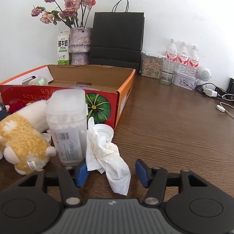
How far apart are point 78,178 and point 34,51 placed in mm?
1103

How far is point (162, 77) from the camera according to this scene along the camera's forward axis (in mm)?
571

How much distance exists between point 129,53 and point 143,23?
0.169 m

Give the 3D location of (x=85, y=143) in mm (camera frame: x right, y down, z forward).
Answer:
(-35, 28, 141)

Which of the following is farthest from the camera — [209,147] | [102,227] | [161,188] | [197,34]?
[197,34]

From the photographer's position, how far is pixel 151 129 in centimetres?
25.0

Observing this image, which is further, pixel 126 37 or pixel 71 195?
pixel 126 37

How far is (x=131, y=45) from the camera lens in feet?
1.857

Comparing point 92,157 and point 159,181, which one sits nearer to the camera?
point 159,181

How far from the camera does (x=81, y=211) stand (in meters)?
0.044

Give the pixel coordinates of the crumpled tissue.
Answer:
(107,156)

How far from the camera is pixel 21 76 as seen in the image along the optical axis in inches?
12.73

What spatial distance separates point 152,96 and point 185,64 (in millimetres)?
373

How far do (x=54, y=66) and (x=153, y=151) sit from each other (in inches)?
17.53

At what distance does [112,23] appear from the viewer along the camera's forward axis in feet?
1.774

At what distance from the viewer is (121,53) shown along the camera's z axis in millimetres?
598

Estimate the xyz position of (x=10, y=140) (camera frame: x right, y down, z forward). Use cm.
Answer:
(-12.8, 2.5, 12.1)

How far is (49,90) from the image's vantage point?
216 millimetres
